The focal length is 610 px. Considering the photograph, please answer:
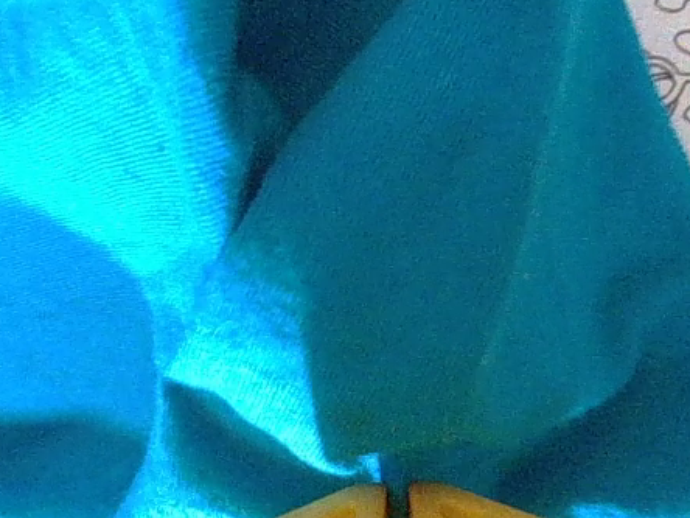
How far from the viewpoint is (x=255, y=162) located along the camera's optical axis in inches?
3.77

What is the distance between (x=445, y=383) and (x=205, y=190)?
4.8 centimetres

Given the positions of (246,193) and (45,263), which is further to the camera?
(45,263)

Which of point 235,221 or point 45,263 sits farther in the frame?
point 45,263

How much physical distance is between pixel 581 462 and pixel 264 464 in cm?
5.5

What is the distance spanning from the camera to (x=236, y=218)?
3.78 inches

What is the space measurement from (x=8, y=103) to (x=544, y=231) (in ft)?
0.287

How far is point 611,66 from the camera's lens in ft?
0.297

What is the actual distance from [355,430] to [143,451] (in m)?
0.052

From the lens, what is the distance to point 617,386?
0.335 ft

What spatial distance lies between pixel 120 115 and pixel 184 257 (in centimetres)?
2.4

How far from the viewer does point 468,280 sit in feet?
0.312

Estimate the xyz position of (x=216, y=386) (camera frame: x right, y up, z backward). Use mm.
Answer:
(-21, -21, -100)

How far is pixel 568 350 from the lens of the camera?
3.92 inches

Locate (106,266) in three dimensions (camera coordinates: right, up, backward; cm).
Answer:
(-4.3, -0.2, -11.4)

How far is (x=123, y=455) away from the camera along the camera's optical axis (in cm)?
12.5

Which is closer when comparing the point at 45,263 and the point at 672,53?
the point at 672,53

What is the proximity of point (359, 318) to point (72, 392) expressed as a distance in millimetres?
67

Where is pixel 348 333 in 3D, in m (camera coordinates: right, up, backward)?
(0.001, -0.011, -0.093)

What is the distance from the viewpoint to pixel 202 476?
0.102 metres

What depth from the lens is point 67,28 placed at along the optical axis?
94mm
